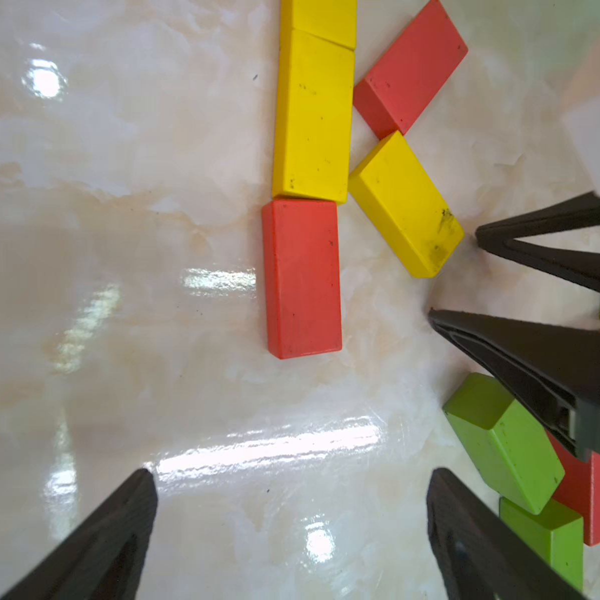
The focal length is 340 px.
Query: Moving forward 30 centimetres along where it's aimed, does the hand stay short of the slanted red oblong block located at <410, 65>? Return a boolean.
Result: false
Query: If we only count the gripper's forward direction, how far is the red oblong stem block located at <302, 278> from the fingertips? Round it. Say it as you would aloud.
Result: six centimetres
Query: Compute the up-down displacement of the slanted red oblong block located at <410, 65> from the gripper's pointing axis in the tool frame. Round it. Say it as you would aloud.
Result: eleven centimetres up
Query: For alignment with the red oblong stem block located at <302, 278>, how should the TCP move across and up or down in its own frame? Round it. Say it as you would aloud.
Result: zero centimetres to the right, then three centimetres up
Query: how much to nudge the hand left or right for the slanted red oblong block located at <410, 65>
Round it. Say it as you would aloud.
Result: five centimetres to the right
